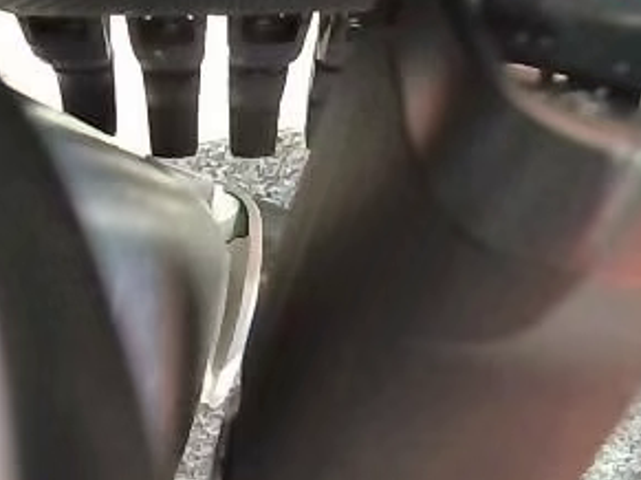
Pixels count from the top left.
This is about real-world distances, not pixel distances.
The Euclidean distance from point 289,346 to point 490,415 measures 22 mm.
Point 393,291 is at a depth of 67 mm.
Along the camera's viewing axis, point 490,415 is 72 mm out.
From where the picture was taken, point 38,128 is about 65 mm away.
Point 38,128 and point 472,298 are 46 mm apart.
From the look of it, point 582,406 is 71 mm from the camera.
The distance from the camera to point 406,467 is 77 mm.
